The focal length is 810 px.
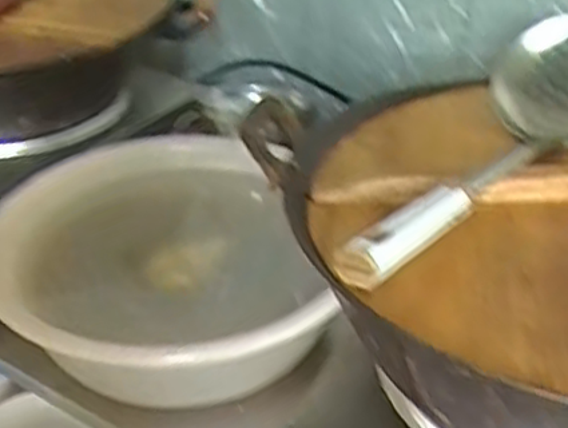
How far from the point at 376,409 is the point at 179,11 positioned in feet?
1.500

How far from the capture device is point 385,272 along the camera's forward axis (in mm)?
452

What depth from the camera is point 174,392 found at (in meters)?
0.694

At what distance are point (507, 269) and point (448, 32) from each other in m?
0.418

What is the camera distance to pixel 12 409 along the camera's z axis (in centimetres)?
116.5

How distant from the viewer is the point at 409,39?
0.894 metres

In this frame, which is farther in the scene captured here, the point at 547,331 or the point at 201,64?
the point at 201,64

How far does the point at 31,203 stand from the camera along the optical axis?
0.792 metres

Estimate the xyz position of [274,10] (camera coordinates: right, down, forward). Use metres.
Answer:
(-0.011, -0.242, 0.978)

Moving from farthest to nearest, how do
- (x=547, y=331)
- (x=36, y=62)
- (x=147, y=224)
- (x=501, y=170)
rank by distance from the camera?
(x=147, y=224)
(x=36, y=62)
(x=501, y=170)
(x=547, y=331)

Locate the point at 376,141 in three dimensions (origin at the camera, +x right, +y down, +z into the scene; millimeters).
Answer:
(72, -57, 637)

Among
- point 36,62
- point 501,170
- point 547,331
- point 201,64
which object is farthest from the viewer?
point 201,64

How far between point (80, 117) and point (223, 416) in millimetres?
358

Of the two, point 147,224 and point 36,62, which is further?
point 147,224

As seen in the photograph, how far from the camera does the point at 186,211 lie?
0.890 metres

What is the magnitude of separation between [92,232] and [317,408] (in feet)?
1.028

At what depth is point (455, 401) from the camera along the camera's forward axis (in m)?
0.486

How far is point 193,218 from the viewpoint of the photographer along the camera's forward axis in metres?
0.892

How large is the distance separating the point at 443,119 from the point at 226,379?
0.286 meters

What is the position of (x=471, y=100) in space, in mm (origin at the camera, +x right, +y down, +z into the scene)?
(160, -96, 693)

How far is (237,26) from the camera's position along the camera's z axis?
1059mm

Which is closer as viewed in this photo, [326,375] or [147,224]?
[326,375]

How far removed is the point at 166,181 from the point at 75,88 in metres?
0.131
